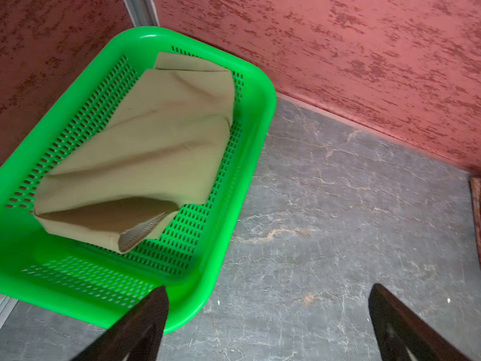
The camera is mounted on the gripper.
Q: To get the cloth at pixel 114,194 out of the picture by the longest sideways route, do I slide it right or left?
A: right
Q: If the image were mistakenly rotated 180 degrees, which side of centre would the cloth at pixel 114,194 land on, left or right?
A: right
